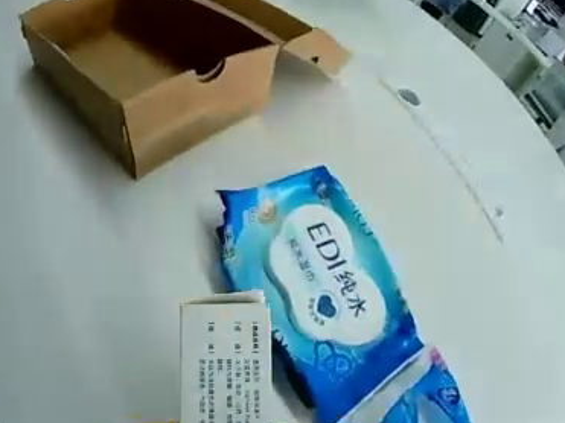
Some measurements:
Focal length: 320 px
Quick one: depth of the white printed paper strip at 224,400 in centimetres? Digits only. 7.7
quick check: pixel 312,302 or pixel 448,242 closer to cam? pixel 312,302
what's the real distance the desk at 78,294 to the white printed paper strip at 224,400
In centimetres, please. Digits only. 18.2
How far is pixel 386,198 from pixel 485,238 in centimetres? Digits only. 15.8
